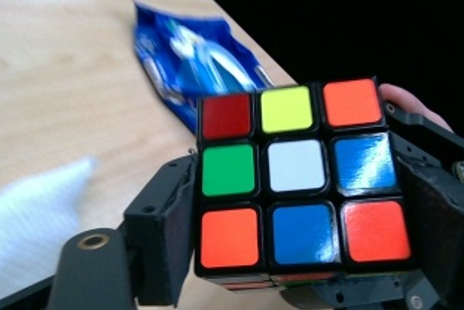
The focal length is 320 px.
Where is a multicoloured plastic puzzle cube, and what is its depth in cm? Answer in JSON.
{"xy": [301, 221], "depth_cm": 8.5}
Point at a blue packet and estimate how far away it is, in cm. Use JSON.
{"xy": [198, 64], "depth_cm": 30.1}
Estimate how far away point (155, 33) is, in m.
0.307
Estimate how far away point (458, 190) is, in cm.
7.5
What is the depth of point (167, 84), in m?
0.295
